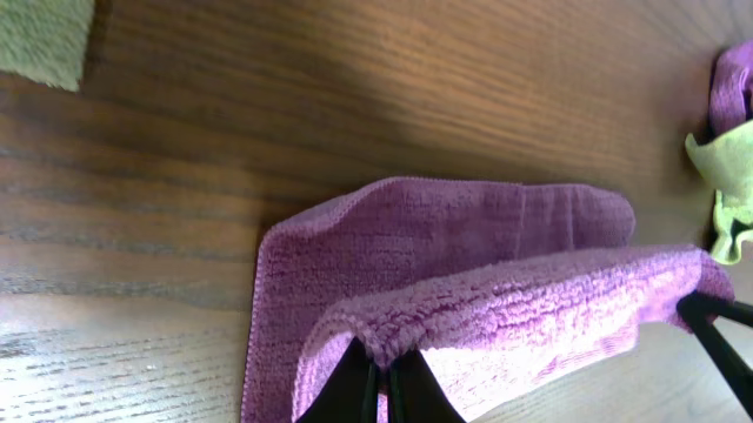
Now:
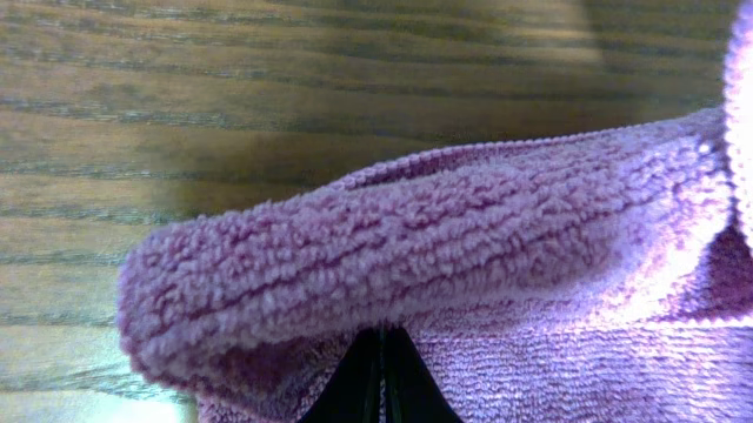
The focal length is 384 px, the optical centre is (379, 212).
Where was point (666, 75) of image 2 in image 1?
[486, 146]
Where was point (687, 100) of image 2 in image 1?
[494, 160]
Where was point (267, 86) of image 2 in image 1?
[295, 121]
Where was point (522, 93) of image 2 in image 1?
[422, 145]
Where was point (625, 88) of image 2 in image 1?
[468, 150]
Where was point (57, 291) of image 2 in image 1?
[150, 232]
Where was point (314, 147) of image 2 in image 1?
[316, 160]
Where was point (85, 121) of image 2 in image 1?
[186, 125]
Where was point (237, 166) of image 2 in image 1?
[272, 165]
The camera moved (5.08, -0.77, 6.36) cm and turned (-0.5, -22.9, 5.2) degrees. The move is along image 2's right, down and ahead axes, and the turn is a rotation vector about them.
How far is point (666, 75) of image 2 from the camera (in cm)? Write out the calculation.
Match in image 1: (486, 146)
Lens distortion: small
Without the rotation = (486, 146) rotated by (0.5, 22.9, -5.2) degrees = (675, 107)
Parallax in y = 107 − 75 = 32 px
Pixels from centre = 107 − 212 = -105 px
Depth = (focal length × move down − pixels from centre × move ahead) / parallax = (384 × (-0.77) − (-105) × 6.36) / 32 = (-295.68 − (-667.8)) / 32 = 372.12 / 32 = 11.6 cm
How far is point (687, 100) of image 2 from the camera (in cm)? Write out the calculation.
Match in image 1: (494, 160)
Lens distortion: small
Without the rotation = (494, 160) rotated by (0.5, 22.9, -5.2) degrees = (689, 123)
Parallax in y = 123 − 100 = 23 px
Pixels from centre = 123 − 212 = -89 px
Depth = (focal length × move down − pixels from centre × move ahead) / parallax = (384 × (-0.77) − (-89) × 6.36) / 23 = (-295.68 − (-566.04)) / 23 = 270.36 / 23 = 11.8 cm
